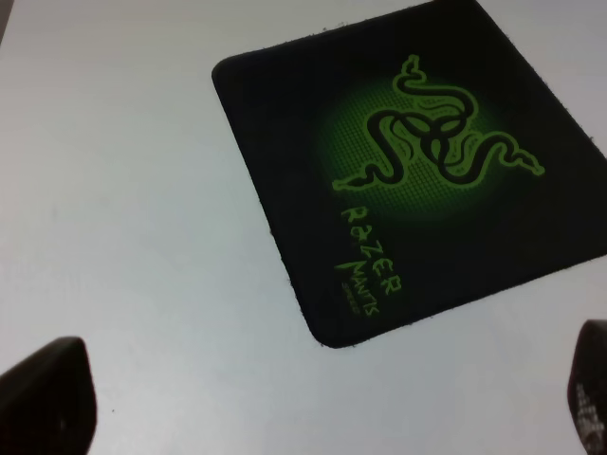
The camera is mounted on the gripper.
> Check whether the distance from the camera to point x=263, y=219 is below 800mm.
yes
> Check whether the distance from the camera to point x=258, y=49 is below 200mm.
no
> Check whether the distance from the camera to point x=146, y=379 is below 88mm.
no
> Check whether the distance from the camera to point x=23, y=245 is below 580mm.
yes
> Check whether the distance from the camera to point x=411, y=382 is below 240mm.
no
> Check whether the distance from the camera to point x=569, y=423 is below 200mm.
yes
